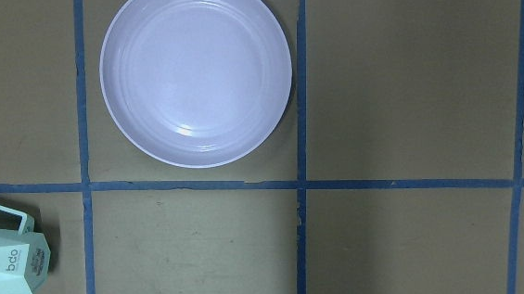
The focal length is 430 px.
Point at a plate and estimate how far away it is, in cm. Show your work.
Pixel: (196, 62)
Opposite edges: (99, 70), (291, 70)
Apparent size = 291 - 99 = 192 px
Physical size ≈ 20.4 cm
Depth = focal length × physical size / apparent size = 430 × 20.4 / 192 = 45.7 cm
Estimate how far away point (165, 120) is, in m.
0.47
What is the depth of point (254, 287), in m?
0.50
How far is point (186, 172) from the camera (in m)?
0.48
